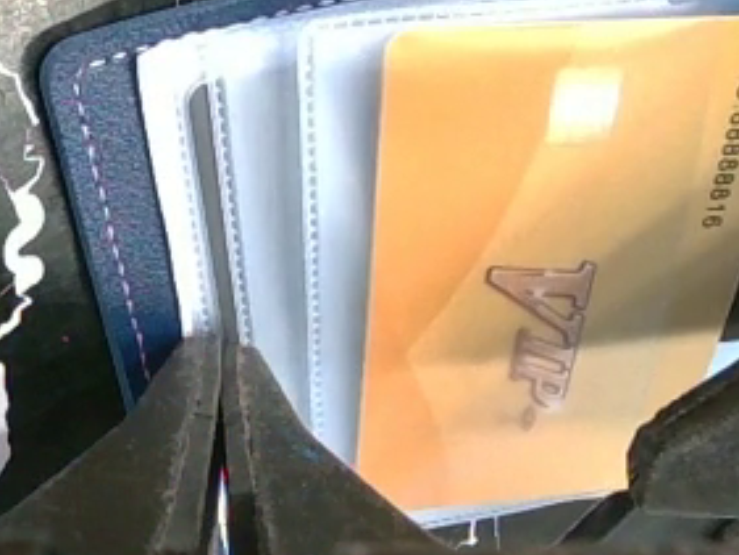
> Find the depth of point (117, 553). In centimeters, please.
about 7.3 centimetres
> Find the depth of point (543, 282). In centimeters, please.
about 15.2 centimetres
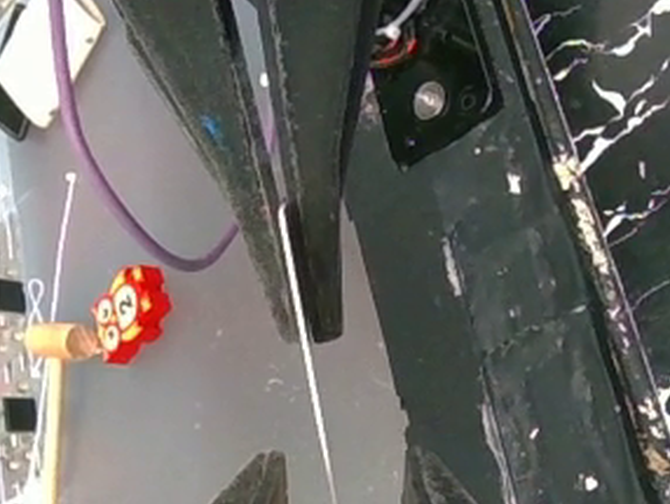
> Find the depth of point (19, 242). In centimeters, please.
about 82.6 centimetres
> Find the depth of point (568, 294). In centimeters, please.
about 42.4 centimetres
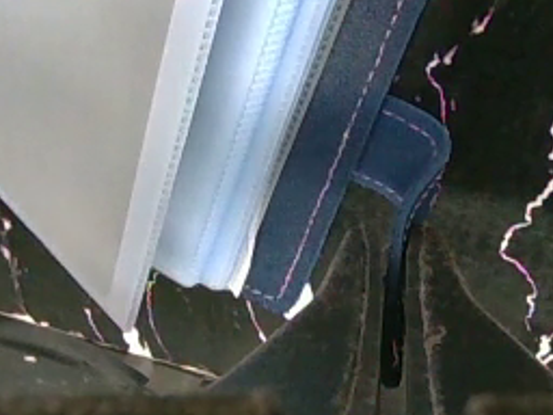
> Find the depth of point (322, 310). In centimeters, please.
about 10.5 centimetres
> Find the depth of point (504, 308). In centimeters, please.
about 17.8 centimetres
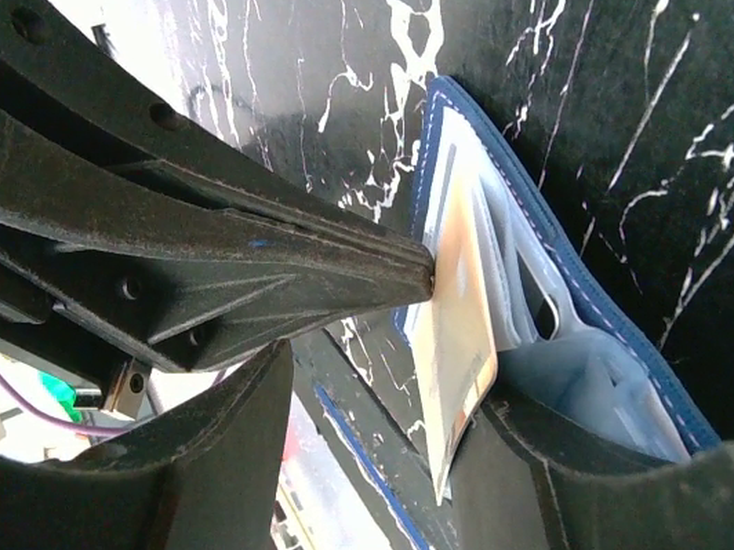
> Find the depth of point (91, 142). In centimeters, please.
about 12.3 centimetres
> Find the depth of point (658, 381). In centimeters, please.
about 9.8 centimetres
